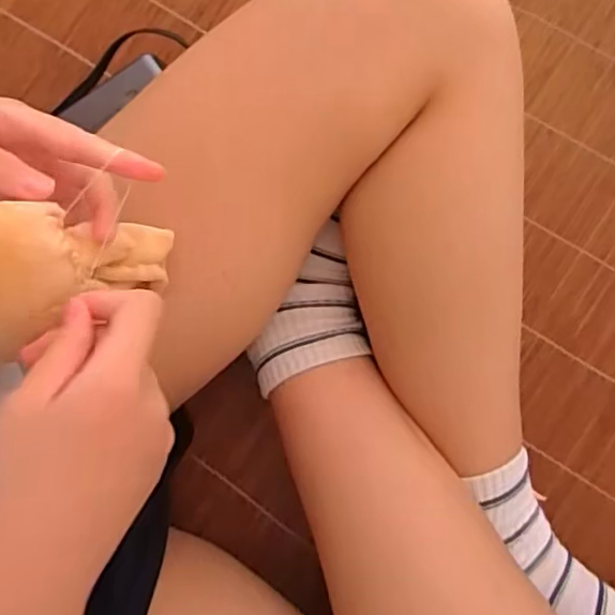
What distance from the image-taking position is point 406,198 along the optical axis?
36.8 centimetres

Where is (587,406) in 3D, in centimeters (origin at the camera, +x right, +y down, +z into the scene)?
(21.1, 7.2, 45.8)

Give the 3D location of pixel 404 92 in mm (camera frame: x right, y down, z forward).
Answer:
(57, -126, 335)

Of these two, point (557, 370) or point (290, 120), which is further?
point (557, 370)

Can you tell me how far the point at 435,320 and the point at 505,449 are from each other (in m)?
0.098

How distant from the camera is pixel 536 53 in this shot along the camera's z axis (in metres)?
0.440

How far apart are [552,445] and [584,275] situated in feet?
0.421

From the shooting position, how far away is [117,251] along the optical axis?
0.328m

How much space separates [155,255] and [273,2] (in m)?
0.168

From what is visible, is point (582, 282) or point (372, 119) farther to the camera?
point (582, 282)

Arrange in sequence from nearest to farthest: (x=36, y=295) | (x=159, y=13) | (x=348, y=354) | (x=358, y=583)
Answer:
(x=36, y=295) < (x=358, y=583) < (x=348, y=354) < (x=159, y=13)

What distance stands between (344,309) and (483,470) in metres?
0.140

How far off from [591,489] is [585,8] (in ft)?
1.200

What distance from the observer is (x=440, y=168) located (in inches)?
13.95

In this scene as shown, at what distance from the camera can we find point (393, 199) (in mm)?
370

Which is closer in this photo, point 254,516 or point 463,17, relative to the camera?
point 463,17

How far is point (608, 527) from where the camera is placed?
0.455 m

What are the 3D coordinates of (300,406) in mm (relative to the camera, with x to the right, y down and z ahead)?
(-3, 62, 423)

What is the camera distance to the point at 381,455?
39.8 centimetres

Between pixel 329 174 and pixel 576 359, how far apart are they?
0.244 metres

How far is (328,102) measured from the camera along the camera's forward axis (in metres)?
0.339

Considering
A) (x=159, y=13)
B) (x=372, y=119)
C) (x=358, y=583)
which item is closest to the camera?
(x=372, y=119)

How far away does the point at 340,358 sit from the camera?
426 mm
